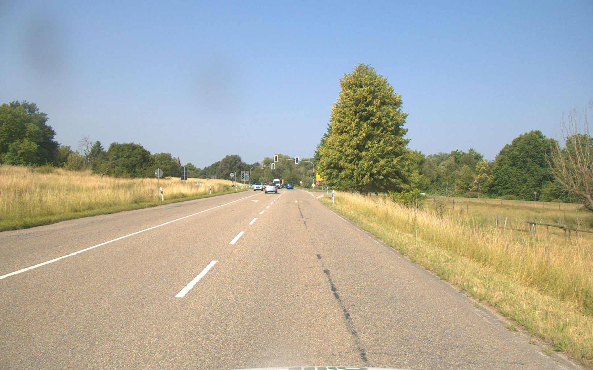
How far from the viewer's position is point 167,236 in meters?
13.6

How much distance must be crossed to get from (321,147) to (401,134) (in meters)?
8.67

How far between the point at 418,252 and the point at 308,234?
477 cm

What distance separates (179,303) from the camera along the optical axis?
623cm

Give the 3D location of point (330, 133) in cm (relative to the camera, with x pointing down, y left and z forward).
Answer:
(-549, -343, 5862)

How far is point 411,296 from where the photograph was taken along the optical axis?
685 cm

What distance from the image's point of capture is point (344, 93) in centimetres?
5246

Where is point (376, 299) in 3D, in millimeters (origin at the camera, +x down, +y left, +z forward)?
(1525, -1019, 6804)

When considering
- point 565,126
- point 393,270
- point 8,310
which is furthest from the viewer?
point 565,126

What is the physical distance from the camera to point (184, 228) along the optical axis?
16.4 m

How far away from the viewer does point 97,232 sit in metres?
14.7

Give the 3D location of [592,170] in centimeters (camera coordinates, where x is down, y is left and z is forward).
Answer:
(-109, -2965, 5071)

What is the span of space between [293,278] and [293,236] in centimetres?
643

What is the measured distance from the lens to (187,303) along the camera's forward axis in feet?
20.4

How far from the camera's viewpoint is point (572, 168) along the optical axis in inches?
2062

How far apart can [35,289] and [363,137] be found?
45.1 metres

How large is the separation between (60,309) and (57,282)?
1.73 m

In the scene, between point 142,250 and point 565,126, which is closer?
point 142,250

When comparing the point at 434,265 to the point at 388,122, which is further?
the point at 388,122

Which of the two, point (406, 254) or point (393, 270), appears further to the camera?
point (406, 254)

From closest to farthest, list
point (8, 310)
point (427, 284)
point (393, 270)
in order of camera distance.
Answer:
point (8, 310)
point (427, 284)
point (393, 270)

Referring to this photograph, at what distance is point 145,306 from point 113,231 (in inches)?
377

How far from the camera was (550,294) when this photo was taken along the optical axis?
8.34 metres
